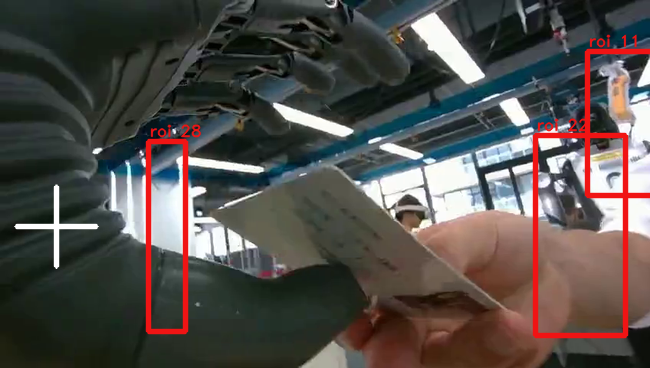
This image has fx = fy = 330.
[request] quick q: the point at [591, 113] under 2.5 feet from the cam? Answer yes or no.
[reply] no
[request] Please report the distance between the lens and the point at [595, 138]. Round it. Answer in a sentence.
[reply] The camera is 5 feet from the point at [595, 138].
